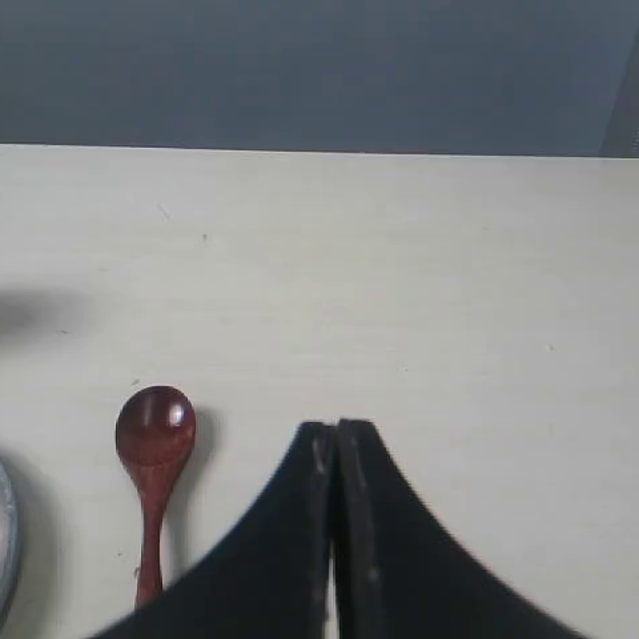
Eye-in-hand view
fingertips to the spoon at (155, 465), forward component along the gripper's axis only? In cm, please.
16.9 centimetres.
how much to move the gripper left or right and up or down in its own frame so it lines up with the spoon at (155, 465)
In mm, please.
87 millimetres to the left; 117 millimetres down.
